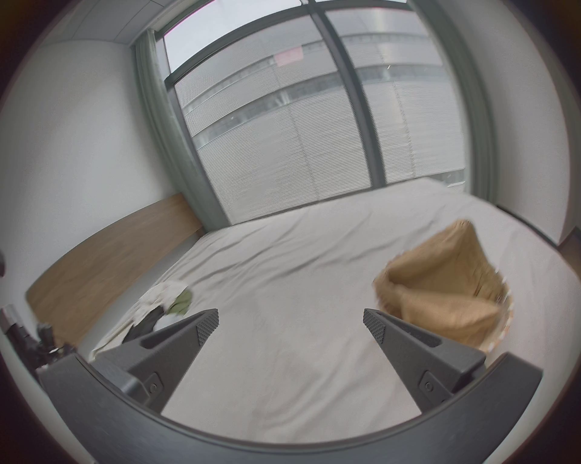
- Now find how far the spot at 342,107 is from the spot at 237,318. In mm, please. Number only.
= 1358
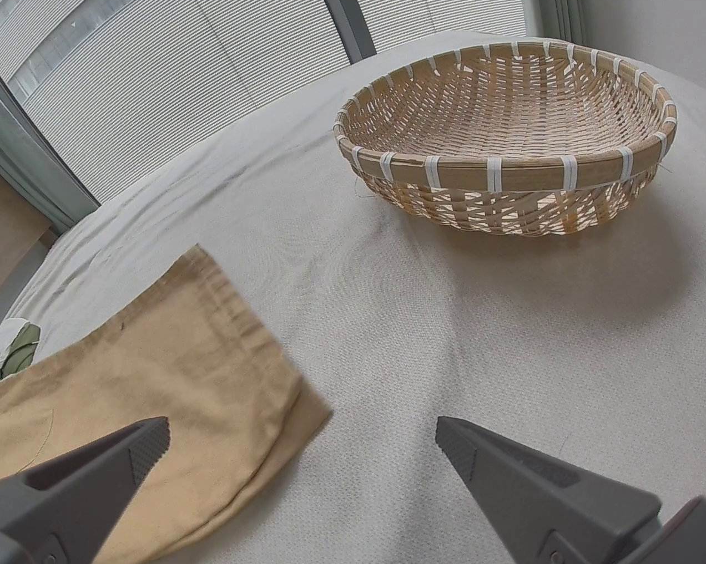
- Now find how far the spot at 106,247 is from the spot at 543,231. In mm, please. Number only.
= 746
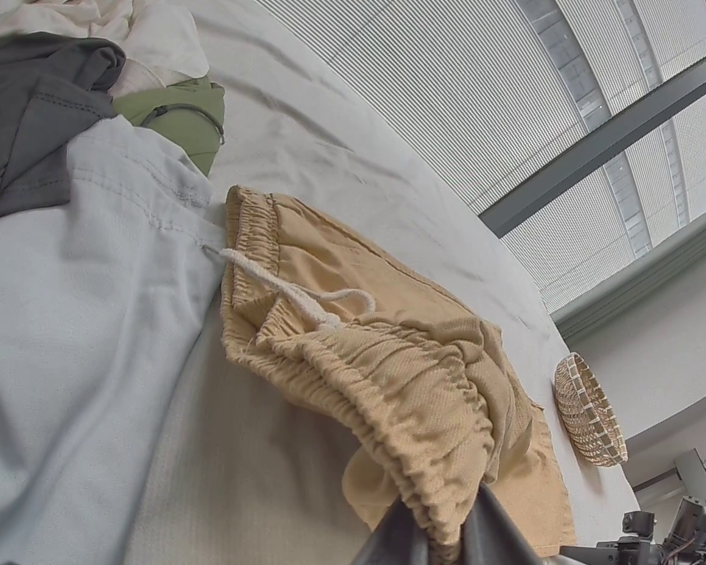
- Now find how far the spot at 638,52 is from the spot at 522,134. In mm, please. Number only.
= 660
